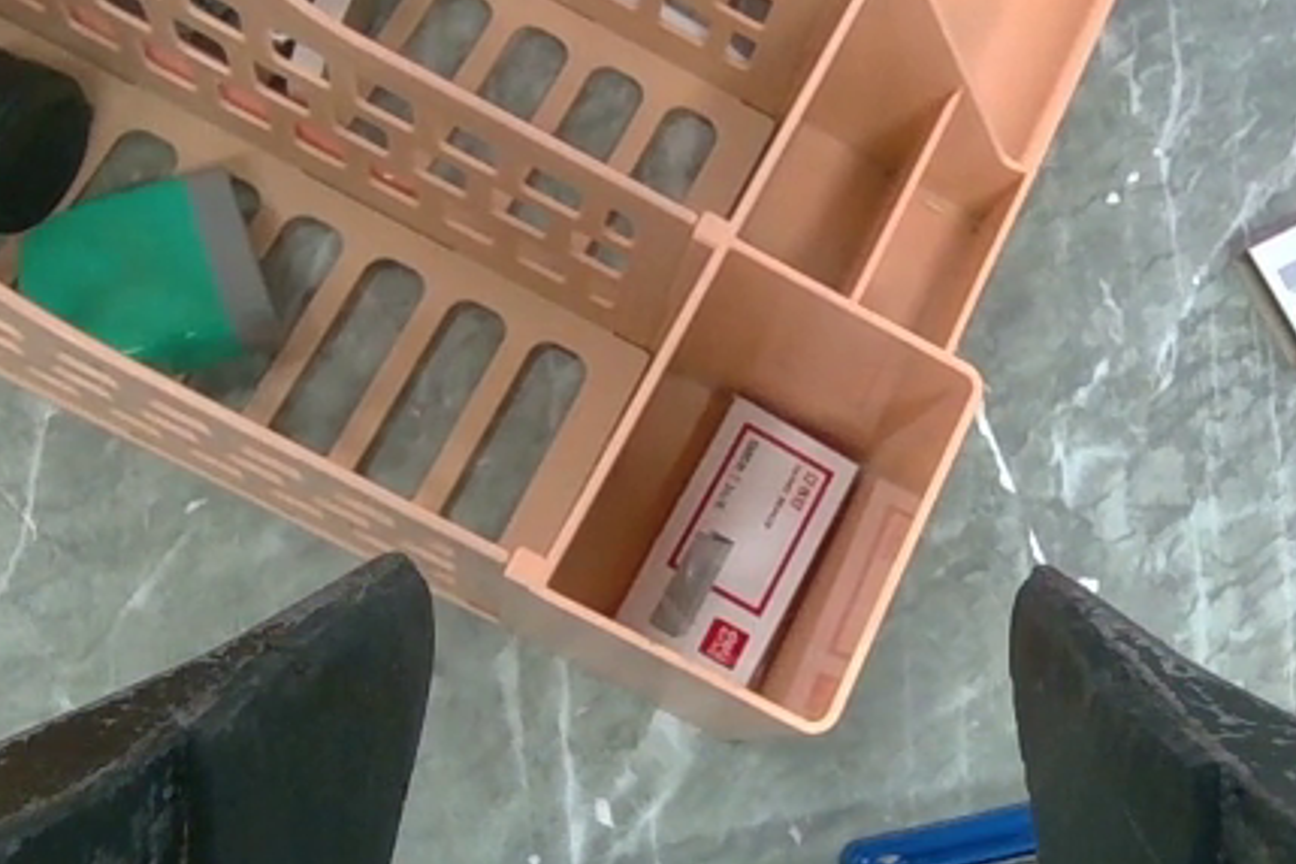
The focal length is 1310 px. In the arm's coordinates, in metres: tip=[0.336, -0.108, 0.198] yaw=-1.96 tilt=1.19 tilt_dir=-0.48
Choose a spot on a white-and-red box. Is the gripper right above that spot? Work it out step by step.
White-and-red box: at (759, 506)
Spot straight below the gripper: (577, 710)
Offset right in the picture ≈ 0.042 m
Offset up in the picture ≈ 0.051 m
Picture right, in the arm's axes = (cos(yaw), sin(yaw)) = (cos(-1.96), sin(-1.96)) = (-0.379, -0.925)
Picture up, in the arm's axes = (-sin(yaw), cos(yaw)) = (0.925, -0.379)
Move = offset right × picture right + offset up × picture up = 0.042 × (-0.379, -0.925) + 0.051 × (0.925, -0.379) = (0.031, -0.058) m
Goal = tip + move = (0.336, -0.108) + (0.031, -0.058) = (0.367, -0.166) m
Distance to move = √(0.031² + (-0.058)²) = 0.066 m
Lined up (within 0.02 m)? 0.066 ≥ 0.02, so no
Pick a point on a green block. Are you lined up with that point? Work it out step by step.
Green block: at (137, 264)
Spot straight below the gripper: (577, 710)
Offset right in the picture ≈ -0.110 m
Offset up in the picture ≈ 0.097 m
Picture right, in the arm's axes = (cos(yaw), sin(yaw)) = (cos(-1.96), sin(-1.96)) = (-0.379, -0.925)
Picture up, in the arm's axes = (-sin(yaw), cos(yaw)) = (0.925, -0.379)
Move = offset right × picture right + offset up × picture up = -0.110 × (-0.379, -0.925) + 0.097 × (0.925, -0.379) = (0.131, 0.065) m
Goal = tip + move = (0.336, -0.108) + (0.131, 0.065) = (0.467, -0.043) m
Distance to move = √(0.131² + 0.065²) = 0.146 m
Lined up (within 0.02 m)? 0.146 ≥ 0.02, so no
